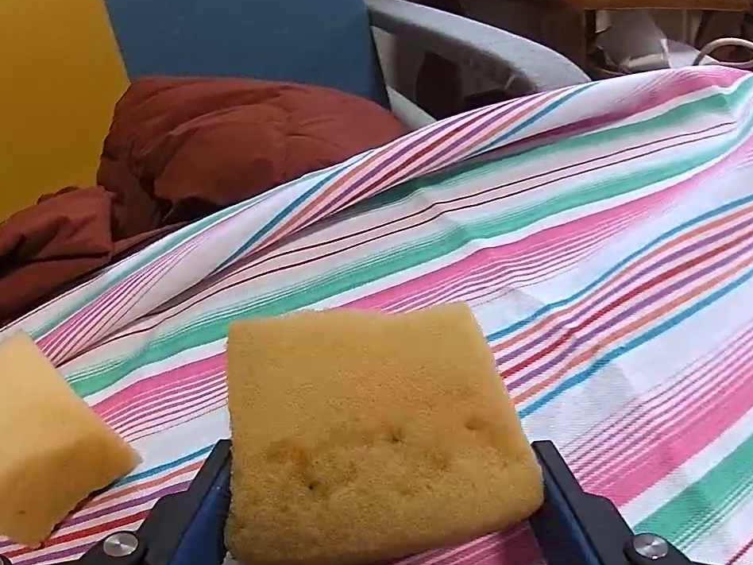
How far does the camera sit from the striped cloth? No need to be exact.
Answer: 6 inches
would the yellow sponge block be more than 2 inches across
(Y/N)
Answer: Y
